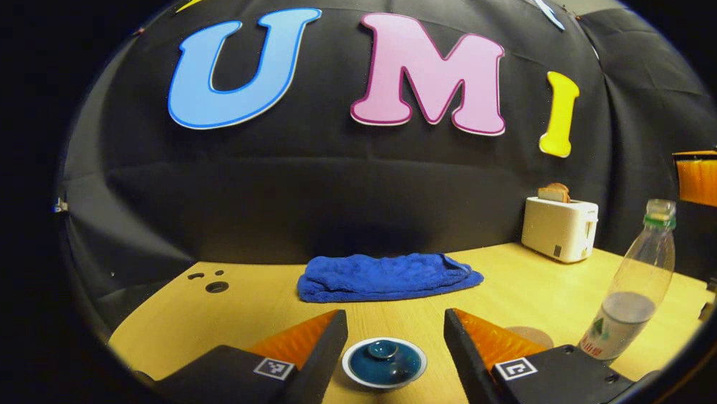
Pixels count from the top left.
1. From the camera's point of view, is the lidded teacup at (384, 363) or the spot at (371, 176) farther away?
spot at (371, 176)
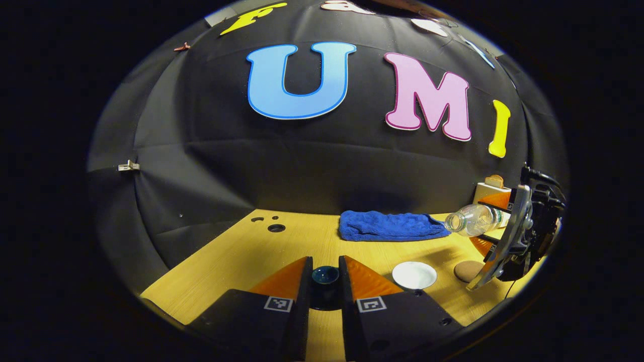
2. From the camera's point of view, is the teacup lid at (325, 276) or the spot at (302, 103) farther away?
spot at (302, 103)
